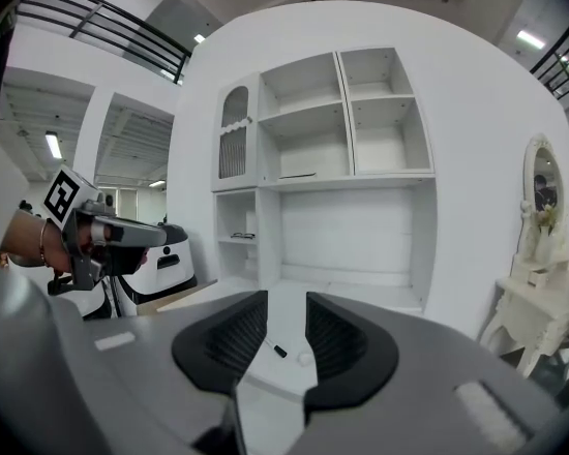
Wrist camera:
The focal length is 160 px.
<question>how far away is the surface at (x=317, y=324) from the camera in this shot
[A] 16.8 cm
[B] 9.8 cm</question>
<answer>B</answer>
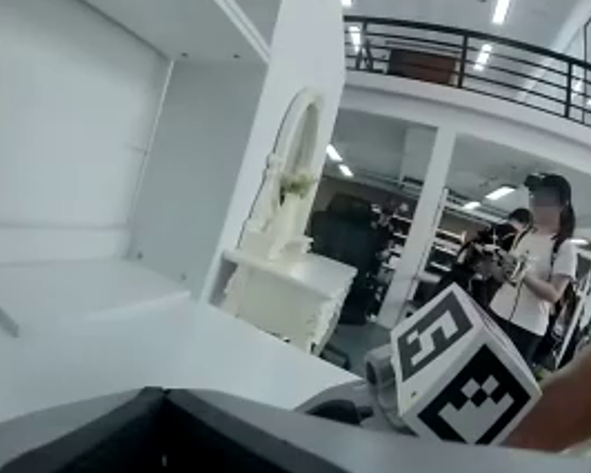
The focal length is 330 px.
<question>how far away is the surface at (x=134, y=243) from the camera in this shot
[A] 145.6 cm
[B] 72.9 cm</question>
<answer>B</answer>
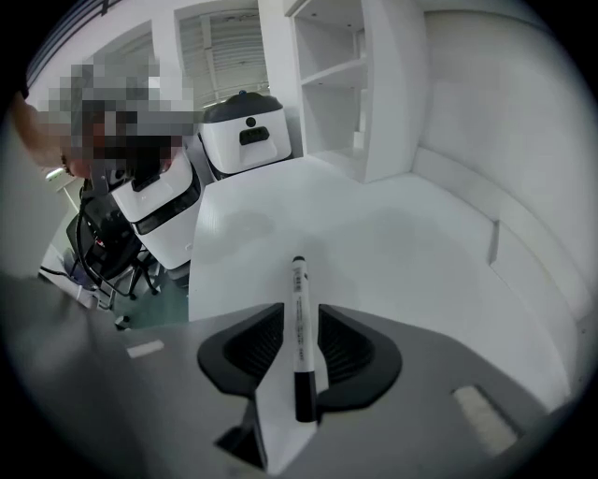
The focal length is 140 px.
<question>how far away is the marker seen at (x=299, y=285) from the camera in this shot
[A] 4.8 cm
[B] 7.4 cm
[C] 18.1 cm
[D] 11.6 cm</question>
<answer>D</answer>
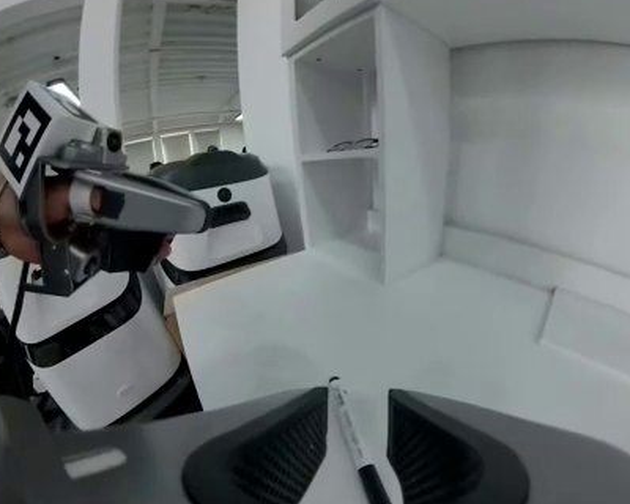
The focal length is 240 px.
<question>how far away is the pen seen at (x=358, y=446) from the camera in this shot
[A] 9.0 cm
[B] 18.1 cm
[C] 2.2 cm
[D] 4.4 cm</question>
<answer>B</answer>
